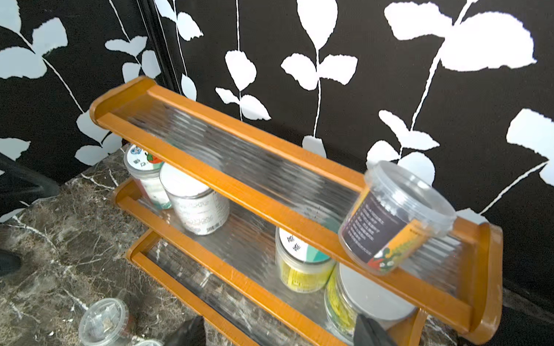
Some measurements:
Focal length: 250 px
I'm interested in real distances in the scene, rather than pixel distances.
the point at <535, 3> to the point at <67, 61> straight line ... 86.6 cm
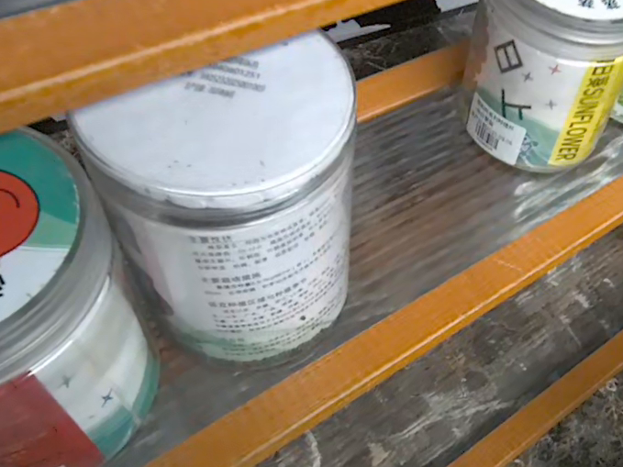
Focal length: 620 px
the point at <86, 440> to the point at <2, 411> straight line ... 3.9 cm
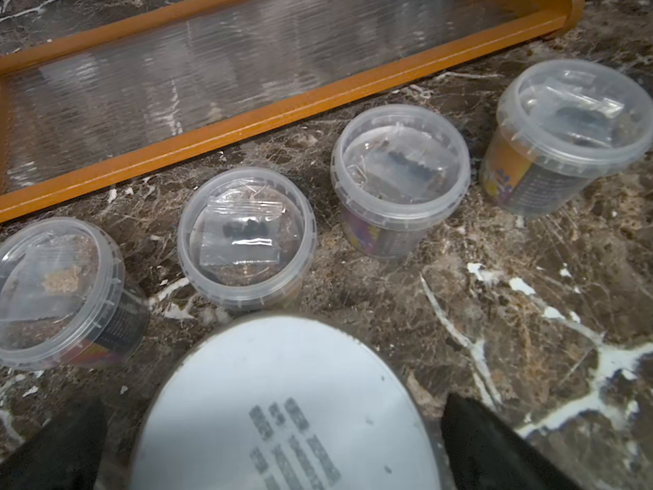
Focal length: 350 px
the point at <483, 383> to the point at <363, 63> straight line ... 24.7 cm
